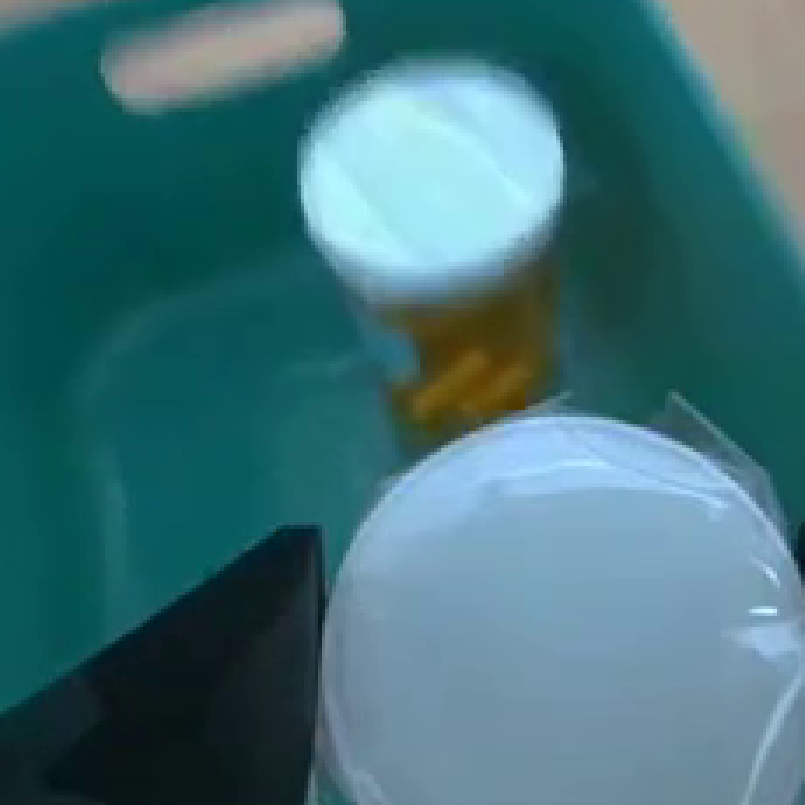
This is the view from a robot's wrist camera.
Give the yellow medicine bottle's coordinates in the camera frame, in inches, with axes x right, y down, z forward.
(-0.1, -1.5, 7.5)
